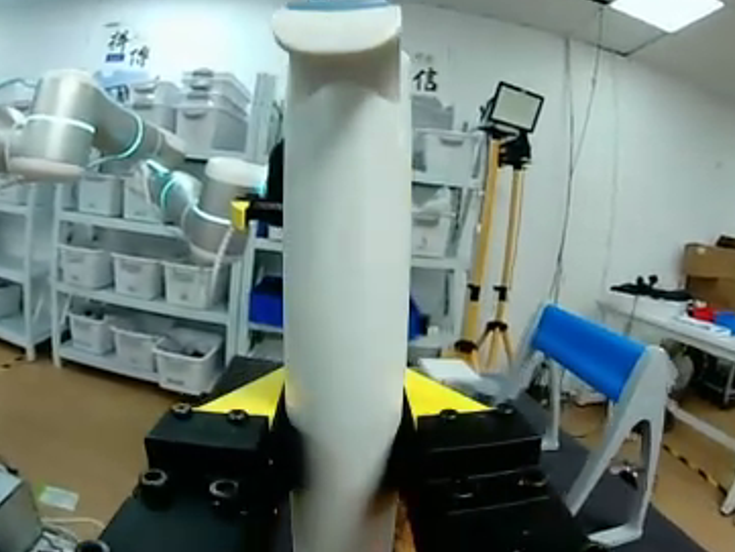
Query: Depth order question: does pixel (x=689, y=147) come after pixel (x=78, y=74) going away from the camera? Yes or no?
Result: Yes
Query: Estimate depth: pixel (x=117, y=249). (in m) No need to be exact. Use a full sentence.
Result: In camera coordinates, pixel (x=117, y=249) has a depth of 2.5 m.
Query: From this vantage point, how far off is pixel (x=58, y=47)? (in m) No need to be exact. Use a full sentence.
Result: From the look of it, pixel (x=58, y=47) is 2.3 m from the camera.
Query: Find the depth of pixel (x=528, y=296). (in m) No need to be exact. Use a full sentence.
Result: Seen from the camera, pixel (x=528, y=296) lies at a depth of 2.8 m.
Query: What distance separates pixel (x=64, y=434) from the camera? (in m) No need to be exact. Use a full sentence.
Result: Seen from the camera, pixel (x=64, y=434) lies at a depth of 1.5 m.
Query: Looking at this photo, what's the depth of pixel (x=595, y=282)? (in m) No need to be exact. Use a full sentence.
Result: The distance between the lens and pixel (x=595, y=282) is 2.8 m.
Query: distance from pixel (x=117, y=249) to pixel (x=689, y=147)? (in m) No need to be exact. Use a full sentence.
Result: From pixel (x=117, y=249) to pixel (x=689, y=147) it is 4.5 m.
